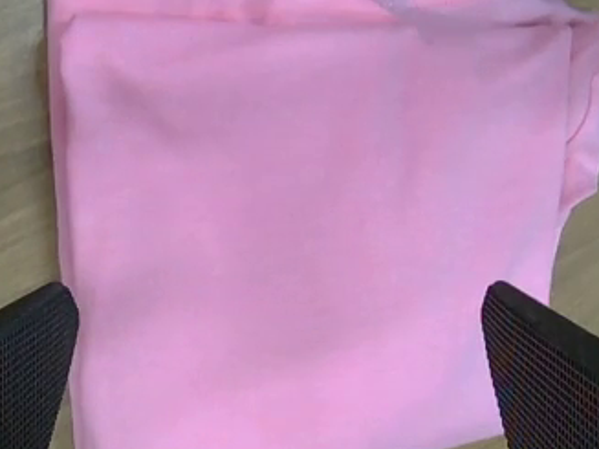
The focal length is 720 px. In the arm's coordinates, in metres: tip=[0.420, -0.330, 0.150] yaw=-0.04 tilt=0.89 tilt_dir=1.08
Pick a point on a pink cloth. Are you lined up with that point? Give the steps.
Pink cloth: at (323, 134)
Spot straight below the gripper: (137, 235)
Offset right in the image: about 0.067 m
Offset up in the image: about 0.034 m
Image right, in the arm's axes = (cos(yaw), sin(yaw)) = (cos(-0.04), sin(-0.04)) = (0.999, -0.040)
Image up, in the arm's axes = (-sin(yaw), cos(yaw)) = (0.040, 0.999)
Move = offset right * image right + offset up * image up = 0.067 * (0.999, -0.040) + 0.034 * (0.040, 0.999) = (0.068, 0.031) m
New position = tip + move = (0.420, -0.330) + (0.068, 0.031) = (0.488, -0.299) m
Length of the move = sqrt(0.068^2 + 0.031^2) = 0.075 m
Lined up (within 0.02 m)? 0.075 >= 0.02, so no
